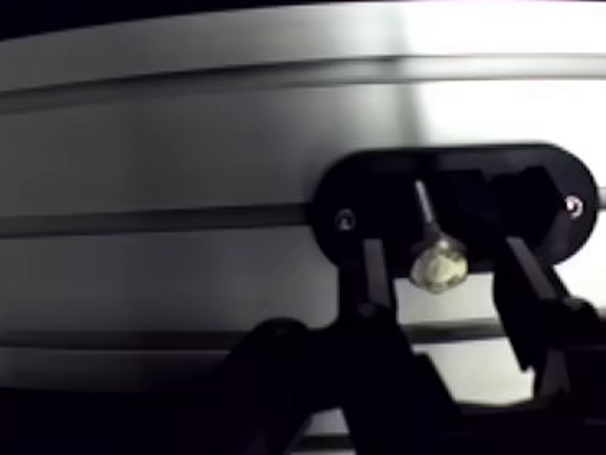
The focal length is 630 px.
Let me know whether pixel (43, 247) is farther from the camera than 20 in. No.
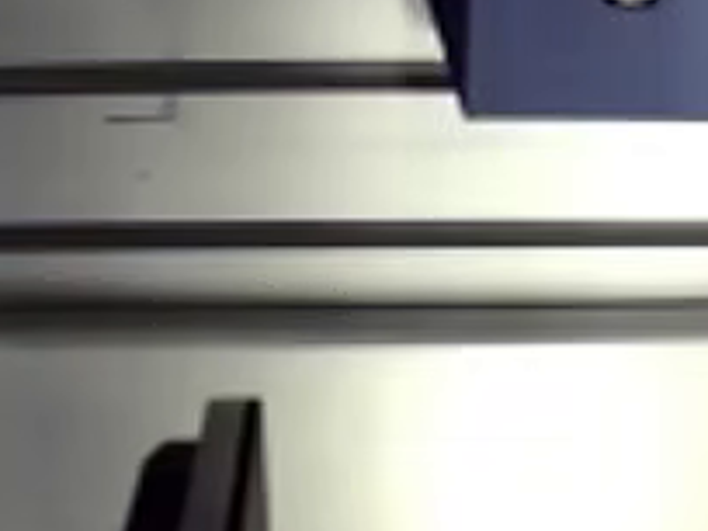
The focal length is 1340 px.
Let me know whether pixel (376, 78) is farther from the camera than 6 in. Yes.
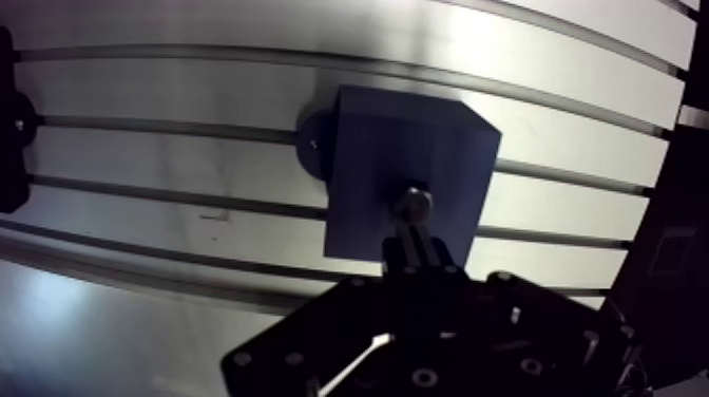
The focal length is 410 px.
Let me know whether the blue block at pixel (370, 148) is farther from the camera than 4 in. Yes.
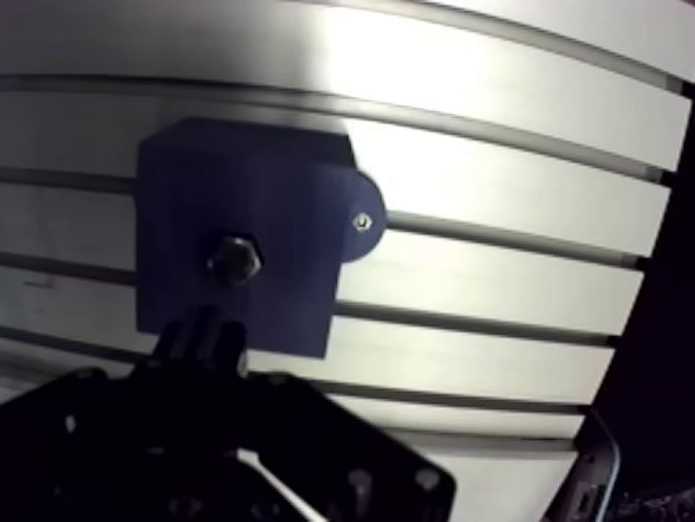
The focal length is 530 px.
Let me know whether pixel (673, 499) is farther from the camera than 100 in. No.
